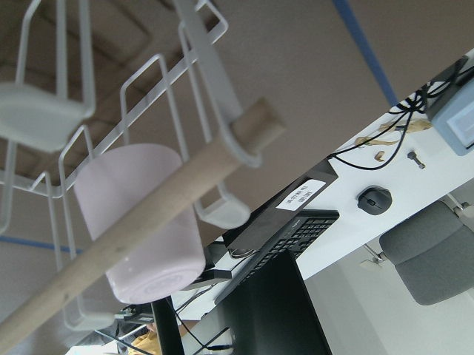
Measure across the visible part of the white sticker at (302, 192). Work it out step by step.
Actual size ≈ 7.7 cm
Edges: (284, 208), (317, 180)
Size in the image = sqrt((317 - 284)^2 + (208 - 180)^2) = 43 px
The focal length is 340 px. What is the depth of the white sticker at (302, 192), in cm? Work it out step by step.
Distance = focal length * actual size / size in the image = 340 * 7.7 / 43 = 60.9 cm
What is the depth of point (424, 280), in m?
1.79
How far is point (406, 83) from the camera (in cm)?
38.8
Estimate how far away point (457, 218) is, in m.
1.73
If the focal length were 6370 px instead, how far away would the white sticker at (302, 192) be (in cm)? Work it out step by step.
Distance = focal length * actual size / size in the image = 6370 * 7.7 / 43 = 1140.7 cm
